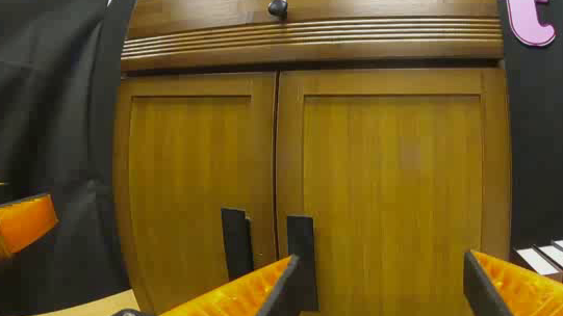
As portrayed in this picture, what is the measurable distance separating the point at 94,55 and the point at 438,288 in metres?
1.426

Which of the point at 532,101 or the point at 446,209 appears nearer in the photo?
the point at 446,209

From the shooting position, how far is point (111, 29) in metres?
1.184

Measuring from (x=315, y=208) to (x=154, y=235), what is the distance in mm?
274

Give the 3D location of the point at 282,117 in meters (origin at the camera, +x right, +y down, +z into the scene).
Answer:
(0.001, -0.056, 0.415)

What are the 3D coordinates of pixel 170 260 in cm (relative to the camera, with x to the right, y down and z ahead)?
(-18.6, 18.7, 48.9)

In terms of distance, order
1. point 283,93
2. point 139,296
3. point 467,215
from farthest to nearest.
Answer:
point 139,296 → point 283,93 → point 467,215

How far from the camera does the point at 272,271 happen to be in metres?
0.147

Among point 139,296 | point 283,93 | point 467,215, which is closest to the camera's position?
point 467,215

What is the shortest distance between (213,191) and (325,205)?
0.156 metres

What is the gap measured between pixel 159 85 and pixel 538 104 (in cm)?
93.9

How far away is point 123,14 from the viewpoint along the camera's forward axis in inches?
46.20

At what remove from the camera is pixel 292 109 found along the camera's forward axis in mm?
410

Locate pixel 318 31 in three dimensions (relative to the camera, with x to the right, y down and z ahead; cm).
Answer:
(4.3, -18.2, 39.4)

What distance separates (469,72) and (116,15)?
4.608 ft

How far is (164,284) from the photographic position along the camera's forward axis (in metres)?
0.501

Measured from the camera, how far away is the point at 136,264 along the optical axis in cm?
51.3

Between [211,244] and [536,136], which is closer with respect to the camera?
[211,244]

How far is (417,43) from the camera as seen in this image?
35.0 centimetres

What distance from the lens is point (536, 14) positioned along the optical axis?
69.2 cm

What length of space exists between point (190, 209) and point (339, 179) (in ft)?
0.732

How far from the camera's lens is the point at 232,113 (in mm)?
440
